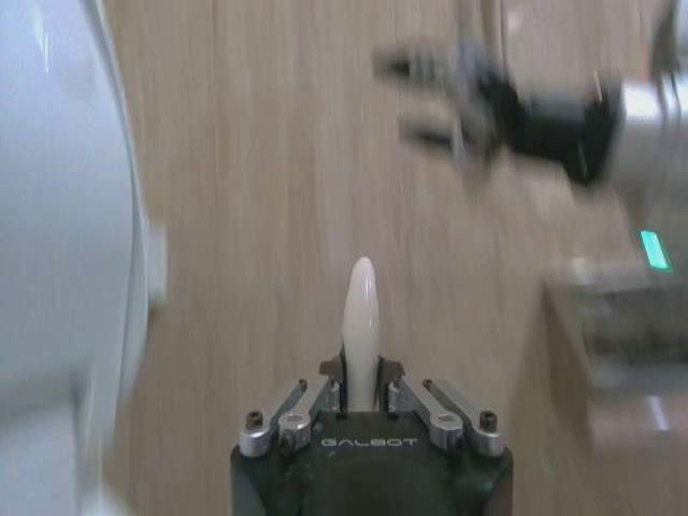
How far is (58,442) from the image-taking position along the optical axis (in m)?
0.202

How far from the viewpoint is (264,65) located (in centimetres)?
53.1

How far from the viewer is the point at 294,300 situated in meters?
0.504

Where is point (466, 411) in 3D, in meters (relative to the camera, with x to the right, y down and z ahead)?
(0.045, 0.042, 0.130)

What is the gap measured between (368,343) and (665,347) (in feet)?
1.033

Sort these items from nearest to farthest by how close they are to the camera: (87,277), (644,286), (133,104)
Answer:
(87,277), (644,286), (133,104)

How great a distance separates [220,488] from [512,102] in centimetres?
53.7

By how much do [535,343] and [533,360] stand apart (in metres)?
0.016

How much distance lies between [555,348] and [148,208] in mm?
614

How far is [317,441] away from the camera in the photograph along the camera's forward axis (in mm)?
120

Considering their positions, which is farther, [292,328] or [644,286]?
[292,328]

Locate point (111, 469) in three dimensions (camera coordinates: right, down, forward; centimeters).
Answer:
(-38.3, 25.2, 56.5)

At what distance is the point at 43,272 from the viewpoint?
0.182 m

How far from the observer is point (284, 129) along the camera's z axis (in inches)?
20.41

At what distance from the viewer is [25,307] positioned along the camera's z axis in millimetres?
176

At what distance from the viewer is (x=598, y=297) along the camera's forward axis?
0.335 meters

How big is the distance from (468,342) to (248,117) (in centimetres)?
40.0

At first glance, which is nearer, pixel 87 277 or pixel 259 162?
pixel 87 277

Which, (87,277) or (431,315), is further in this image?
(431,315)

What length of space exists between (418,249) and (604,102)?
0.254 m

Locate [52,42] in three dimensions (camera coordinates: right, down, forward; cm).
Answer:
(-16.8, -9.4, 19.8)

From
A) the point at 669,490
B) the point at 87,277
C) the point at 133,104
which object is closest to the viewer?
the point at 87,277

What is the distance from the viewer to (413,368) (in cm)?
46.2
